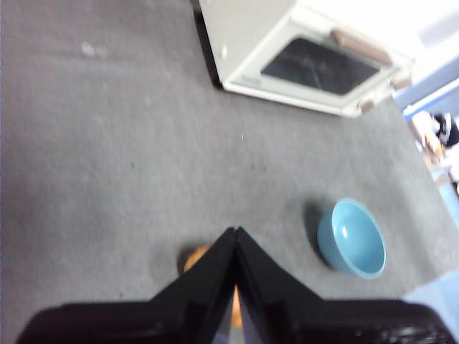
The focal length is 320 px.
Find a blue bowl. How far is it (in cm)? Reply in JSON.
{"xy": [349, 239], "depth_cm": 55.4}
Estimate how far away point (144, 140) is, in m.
0.411
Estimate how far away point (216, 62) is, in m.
0.512
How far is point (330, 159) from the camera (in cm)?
64.3
